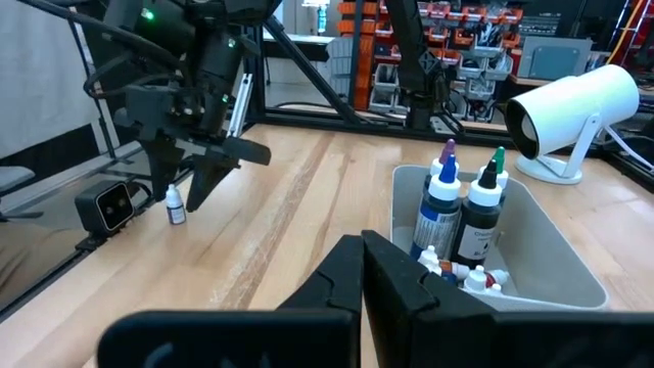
Prompt: Width of the white cylinder seen at (548, 112) please.
Response: 8.6 cm

Prompt: Of the two, the white cylinder seen at (548, 112) and the tray seen at (553, 284), which is closest to the camera?
Response: The tray

Prompt: how long is the thing, the bottle seen at (480, 208)
Response: 10.6 cm

